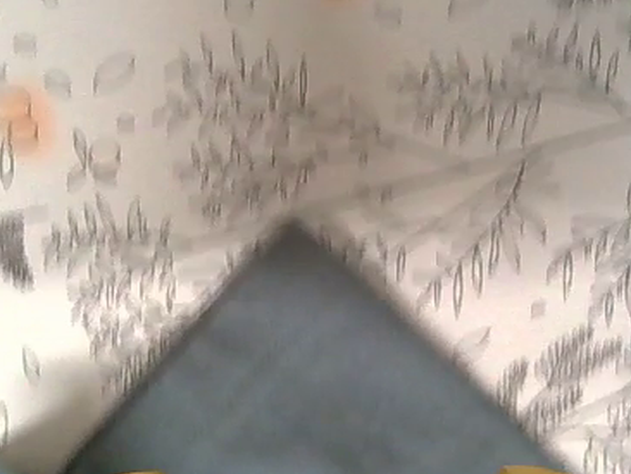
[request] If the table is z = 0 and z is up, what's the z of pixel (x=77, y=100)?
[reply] Around 0.0 cm
